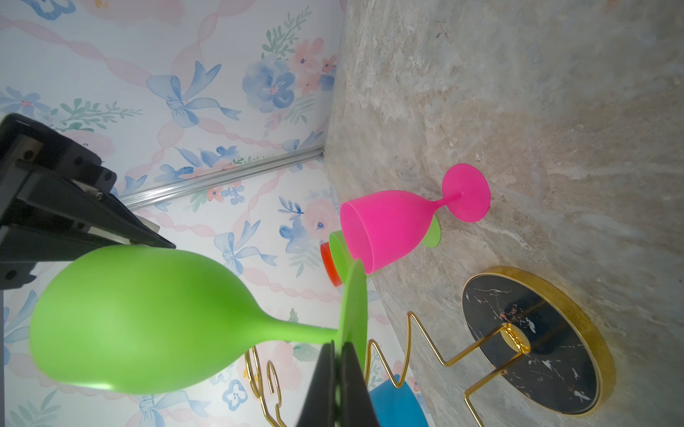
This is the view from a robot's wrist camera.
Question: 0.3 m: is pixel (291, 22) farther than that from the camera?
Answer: yes

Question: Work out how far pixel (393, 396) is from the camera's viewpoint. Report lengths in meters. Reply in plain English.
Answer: It's about 0.320 m away.

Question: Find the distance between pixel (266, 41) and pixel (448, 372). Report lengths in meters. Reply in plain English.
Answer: About 0.744 m apart.

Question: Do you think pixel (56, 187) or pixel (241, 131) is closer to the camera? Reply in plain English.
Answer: Pixel (56, 187) sits closer.

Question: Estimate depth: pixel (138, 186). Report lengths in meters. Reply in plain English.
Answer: Pixel (138, 186) sits about 0.712 m away.

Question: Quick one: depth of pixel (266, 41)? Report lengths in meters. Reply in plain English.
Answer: I'd estimate 0.502 m.

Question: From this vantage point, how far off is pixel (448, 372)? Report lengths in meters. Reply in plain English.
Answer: That's 0.489 m.

